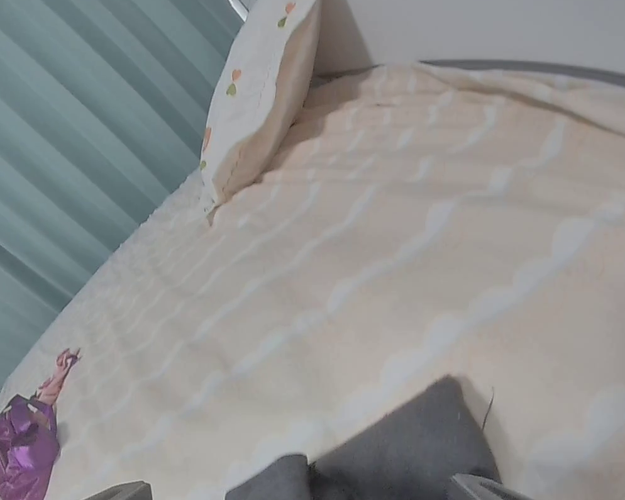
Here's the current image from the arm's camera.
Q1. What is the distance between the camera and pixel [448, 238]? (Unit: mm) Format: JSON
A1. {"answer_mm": 197}

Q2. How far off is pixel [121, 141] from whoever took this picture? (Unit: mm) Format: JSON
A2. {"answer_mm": 1291}

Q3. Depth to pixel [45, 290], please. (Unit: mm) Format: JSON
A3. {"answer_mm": 1398}

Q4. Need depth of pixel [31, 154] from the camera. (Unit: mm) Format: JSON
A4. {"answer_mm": 1163}

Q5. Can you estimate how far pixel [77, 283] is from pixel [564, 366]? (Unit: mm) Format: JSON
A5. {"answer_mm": 1885}

